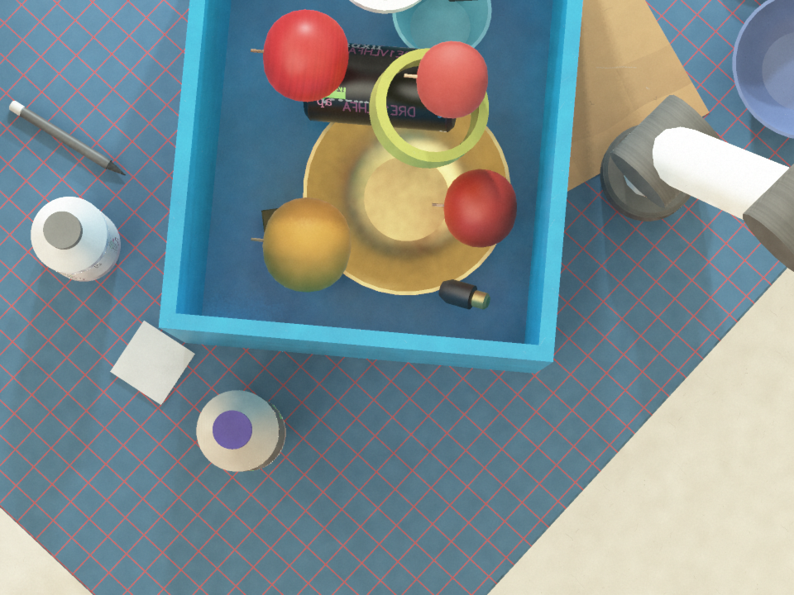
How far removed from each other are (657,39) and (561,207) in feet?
0.970

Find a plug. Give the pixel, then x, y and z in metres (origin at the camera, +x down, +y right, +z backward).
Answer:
[463, 295], at (-0.002, 0.055, -1.864)

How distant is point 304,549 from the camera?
1929mm

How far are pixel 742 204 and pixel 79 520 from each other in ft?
2.142

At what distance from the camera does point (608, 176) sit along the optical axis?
1.916m

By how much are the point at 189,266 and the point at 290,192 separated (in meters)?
0.177

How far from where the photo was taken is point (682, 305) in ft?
6.377

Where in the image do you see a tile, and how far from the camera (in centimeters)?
(152, 363), 193.7 centimeters

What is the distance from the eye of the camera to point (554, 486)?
1.932m

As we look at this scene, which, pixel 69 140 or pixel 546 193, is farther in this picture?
pixel 69 140

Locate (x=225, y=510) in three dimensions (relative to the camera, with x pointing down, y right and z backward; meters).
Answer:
(0.181, -0.146, -1.931)

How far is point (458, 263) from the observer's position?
6.271 feet

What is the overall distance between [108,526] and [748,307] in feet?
1.891

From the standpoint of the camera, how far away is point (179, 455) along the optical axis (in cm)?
193.4

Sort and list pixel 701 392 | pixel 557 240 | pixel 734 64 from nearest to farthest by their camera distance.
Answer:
pixel 557 240
pixel 734 64
pixel 701 392

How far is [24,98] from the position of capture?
6.420ft

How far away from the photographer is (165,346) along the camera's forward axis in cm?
193.8

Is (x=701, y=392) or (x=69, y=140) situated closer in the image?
(x=69, y=140)

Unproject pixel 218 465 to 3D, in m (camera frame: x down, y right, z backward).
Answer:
(0.133, -0.141, -1.801)
